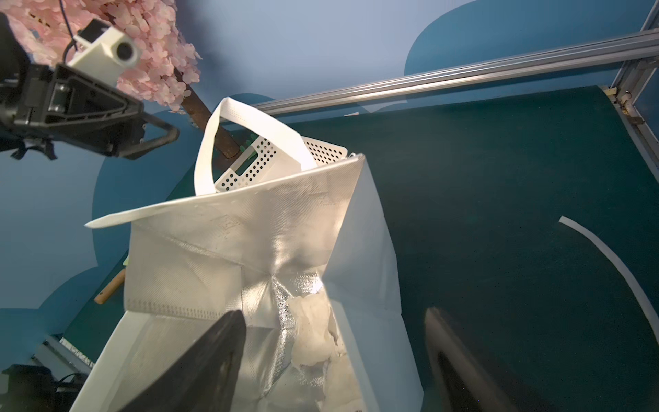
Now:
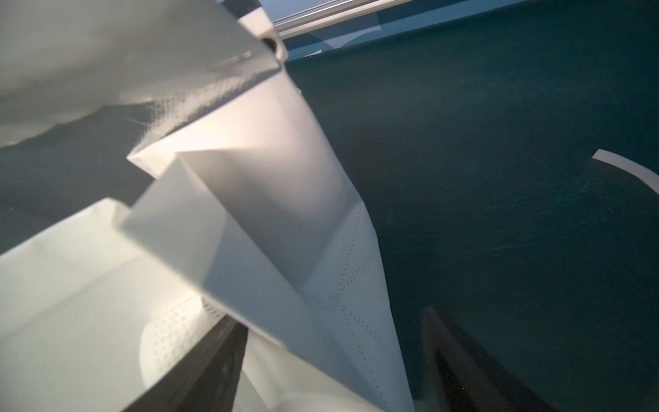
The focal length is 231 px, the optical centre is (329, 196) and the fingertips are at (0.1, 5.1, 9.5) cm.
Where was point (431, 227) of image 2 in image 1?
[437, 259]
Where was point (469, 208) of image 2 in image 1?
[467, 249]
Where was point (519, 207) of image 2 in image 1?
[504, 252]
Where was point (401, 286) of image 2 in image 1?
[412, 301]
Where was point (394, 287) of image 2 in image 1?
[407, 301]
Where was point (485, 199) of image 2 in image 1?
[479, 244]
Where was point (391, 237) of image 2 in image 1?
[407, 263]
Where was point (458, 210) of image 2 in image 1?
[458, 250]
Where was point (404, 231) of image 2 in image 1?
[417, 260]
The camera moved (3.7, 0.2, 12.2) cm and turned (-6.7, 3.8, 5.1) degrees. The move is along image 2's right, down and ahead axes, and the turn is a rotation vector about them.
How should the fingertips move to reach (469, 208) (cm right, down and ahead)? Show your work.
In image 1: (467, 249)
Lens distortion: small
Without the rotation = (467, 249) rotated by (6.7, -3.8, -5.1) degrees = (448, 209)
Disparity in x = 448 - 469 = -21 px
Pixels from centre = 448 - 329 = 119 px
Depth = (focal length * move right - pixels from centre * move ahead) / disparity = (231 * 3.7 - 119 * 12.2) / (-21) = (854.7 - 1451.8) / (-21) = -597.1 / (-21) = 28.4 cm
Right of the camera = (x - centre x) * depth / focal length = (469 - 329) * 28.4 / 231 = 17.2 cm
Down from the camera = (y - centre y) * depth / focal length = (208 - 196) * 28.4 / 231 = 1.5 cm
From the fingertips = (right, down, depth) - fingertips = (17.2, 1.5, 28.4) - (0.1, 5.1, 9.5) = (17.1, -3.6, 18.9) cm
If I closed now, would that point be between the fingertips? no
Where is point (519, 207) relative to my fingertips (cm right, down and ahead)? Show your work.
In image 1: (504, 252)
Lens distortion: small
Without the rotation = (504, 252) rotated by (6.7, -3.8, -5.1) degrees = (481, 208)
Disparity in x = 481 - 519 = -38 px
Pixels from centre = 481 - 329 = 152 px
Depth = (focal length * move right - pixels from centre * move ahead) / disparity = (231 * 3.7 - 152 * 12.2) / (-38) = (854.7 - 1854.4) / (-38) = -999.7 / (-38) = 26.3 cm
Right of the camera ≈ 21.8 cm
Down from the camera ≈ 1.3 cm
From the fingertips = (right, down, depth) - fingertips = (21.8, 1.3, 26.3) - (0.1, 5.1, 9.5) = (21.7, -3.8, 16.8) cm
If I closed now, would that point be between the fingertips? no
